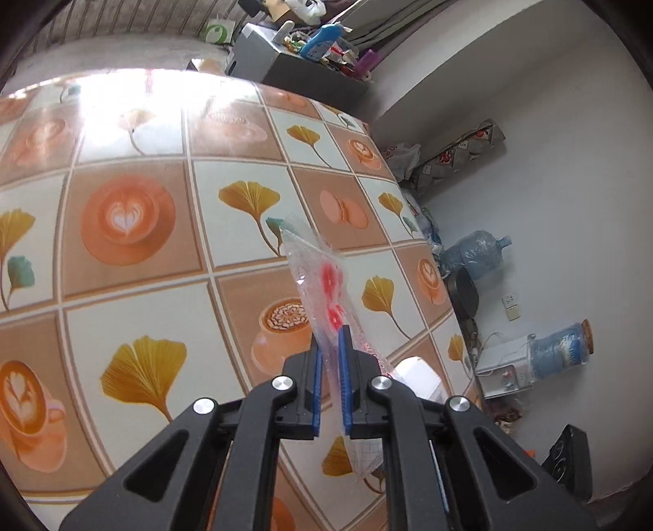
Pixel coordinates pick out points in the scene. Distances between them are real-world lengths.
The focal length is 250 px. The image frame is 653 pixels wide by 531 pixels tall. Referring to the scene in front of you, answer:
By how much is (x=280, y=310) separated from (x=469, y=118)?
5.834 ft

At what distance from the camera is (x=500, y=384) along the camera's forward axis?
3.977 feet

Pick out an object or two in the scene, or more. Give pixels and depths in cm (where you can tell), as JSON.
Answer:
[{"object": "zip bag", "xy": [323, 282]}, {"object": "desk", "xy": [135, 319], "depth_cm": 10.6}]

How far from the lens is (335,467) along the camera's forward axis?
136 mm

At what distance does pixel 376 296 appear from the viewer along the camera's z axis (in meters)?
0.227

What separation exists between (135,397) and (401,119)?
1.467 meters

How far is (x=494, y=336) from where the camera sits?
1434 millimetres

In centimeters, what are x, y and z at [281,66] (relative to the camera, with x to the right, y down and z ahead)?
(-15.6, -72.9, 64.6)

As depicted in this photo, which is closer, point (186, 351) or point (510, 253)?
point (186, 351)

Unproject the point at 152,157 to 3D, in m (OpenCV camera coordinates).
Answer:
(-0.134, -0.091, 0.145)

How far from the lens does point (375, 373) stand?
3.48 inches

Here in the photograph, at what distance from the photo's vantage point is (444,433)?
61 mm

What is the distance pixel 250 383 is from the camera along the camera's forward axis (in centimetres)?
13.2

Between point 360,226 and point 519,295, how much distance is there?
1588 mm

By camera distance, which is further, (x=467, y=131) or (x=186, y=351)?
(x=467, y=131)

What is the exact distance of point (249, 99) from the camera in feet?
0.793

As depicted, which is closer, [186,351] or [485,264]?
[186,351]

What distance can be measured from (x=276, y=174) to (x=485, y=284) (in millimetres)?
1654
